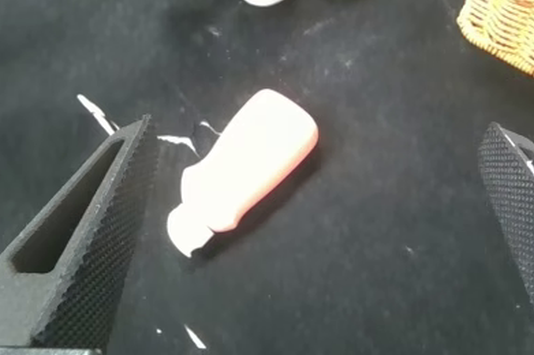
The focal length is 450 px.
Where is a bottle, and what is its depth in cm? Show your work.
Pixel: (268, 139)
Endpoints: (170, 235), (299, 106)
Size in the image = sqrt((299 - 170)^2 + (235 - 106)^2) = 182 px
Real size: about 11.6 cm
Depth = focal length * real size / size in the image = 450 * 11.6 / 182 = 28.7 cm
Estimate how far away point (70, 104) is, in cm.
37.0
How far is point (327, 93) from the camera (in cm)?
31.9
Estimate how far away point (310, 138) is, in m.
0.287
